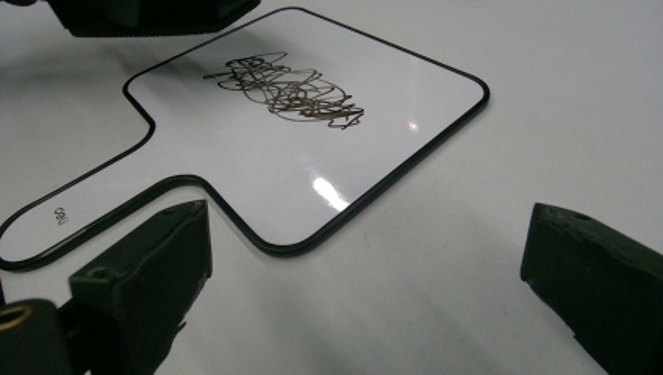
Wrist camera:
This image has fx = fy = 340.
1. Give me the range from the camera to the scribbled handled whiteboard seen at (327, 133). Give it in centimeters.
19 cm from the camera.
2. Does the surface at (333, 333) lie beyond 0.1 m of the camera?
Yep.
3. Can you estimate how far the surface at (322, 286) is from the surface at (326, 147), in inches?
Straight line: 3 in.
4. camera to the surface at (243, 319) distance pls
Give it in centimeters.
Somewhere near 13 cm.
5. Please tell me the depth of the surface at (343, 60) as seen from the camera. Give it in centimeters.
I'd estimate 23 cm.
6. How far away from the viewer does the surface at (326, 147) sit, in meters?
Depth: 0.18 m.
